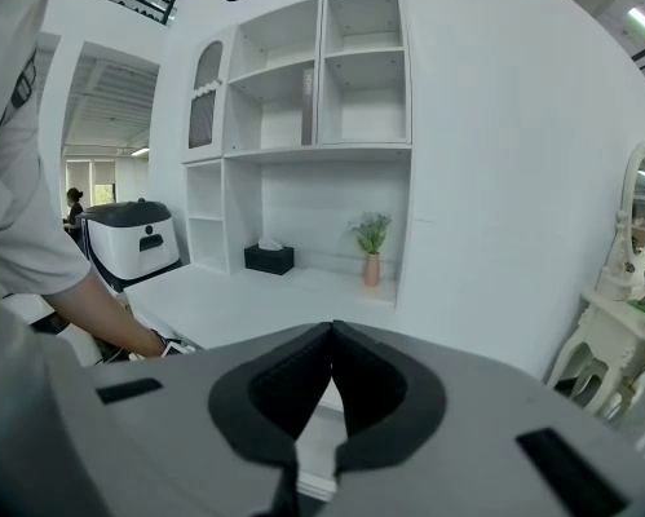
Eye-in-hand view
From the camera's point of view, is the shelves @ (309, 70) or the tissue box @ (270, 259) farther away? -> The tissue box
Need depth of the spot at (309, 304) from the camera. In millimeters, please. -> 659 mm
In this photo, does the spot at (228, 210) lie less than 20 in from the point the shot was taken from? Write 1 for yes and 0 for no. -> 0
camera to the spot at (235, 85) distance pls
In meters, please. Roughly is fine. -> 0.58 m
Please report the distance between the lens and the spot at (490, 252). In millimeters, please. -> 645 mm
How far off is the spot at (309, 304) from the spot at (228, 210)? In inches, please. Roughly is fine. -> 20 in
